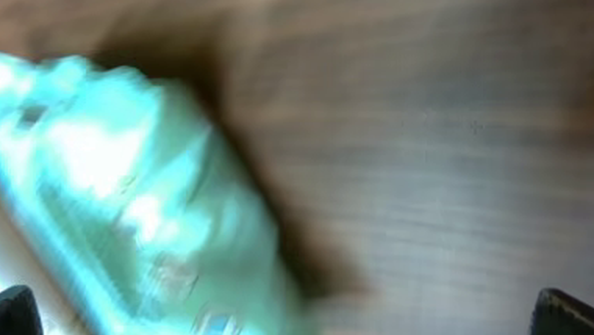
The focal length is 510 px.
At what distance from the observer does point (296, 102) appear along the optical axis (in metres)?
0.13

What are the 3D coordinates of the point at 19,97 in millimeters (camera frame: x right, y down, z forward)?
(-74, -18, 131)

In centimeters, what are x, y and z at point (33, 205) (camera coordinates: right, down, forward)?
(-7.0, 1.0, 13.3)

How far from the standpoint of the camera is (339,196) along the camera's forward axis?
0.481 feet

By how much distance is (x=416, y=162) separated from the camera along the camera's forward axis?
132 mm

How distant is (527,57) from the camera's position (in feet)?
0.35

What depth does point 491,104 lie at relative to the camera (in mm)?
116

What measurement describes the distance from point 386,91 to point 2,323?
9.2cm

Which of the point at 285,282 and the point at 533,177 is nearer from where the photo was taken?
the point at 533,177

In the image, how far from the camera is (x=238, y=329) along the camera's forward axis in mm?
140

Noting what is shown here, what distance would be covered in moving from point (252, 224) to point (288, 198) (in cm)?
1.4

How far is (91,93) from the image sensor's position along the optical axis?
0.12m

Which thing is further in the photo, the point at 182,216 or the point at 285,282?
the point at 285,282

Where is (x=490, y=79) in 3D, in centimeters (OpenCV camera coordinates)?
(4.3, -2.0, 11.3)

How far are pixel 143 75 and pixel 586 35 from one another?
114mm

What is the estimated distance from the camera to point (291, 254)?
0.544ft

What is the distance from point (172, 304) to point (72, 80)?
6.4 cm

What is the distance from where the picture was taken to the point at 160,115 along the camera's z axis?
119 millimetres

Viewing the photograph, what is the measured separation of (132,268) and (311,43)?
76 millimetres

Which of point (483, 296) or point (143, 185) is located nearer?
point (143, 185)
